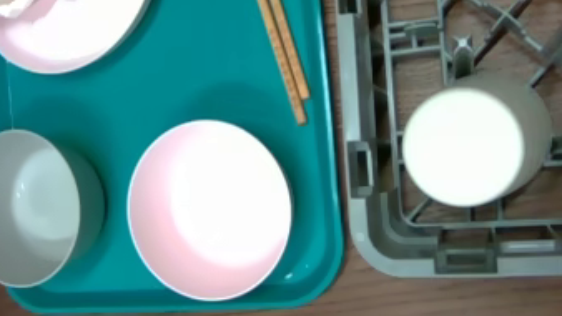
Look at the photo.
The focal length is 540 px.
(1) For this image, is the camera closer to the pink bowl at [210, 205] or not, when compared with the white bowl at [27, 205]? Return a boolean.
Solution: true
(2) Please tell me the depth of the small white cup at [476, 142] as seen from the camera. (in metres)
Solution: 0.243 metres
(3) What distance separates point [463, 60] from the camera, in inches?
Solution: 12.0 inches
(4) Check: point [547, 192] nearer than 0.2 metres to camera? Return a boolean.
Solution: false
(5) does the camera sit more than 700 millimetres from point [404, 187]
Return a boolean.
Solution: false
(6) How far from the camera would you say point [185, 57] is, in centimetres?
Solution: 41.9 centimetres
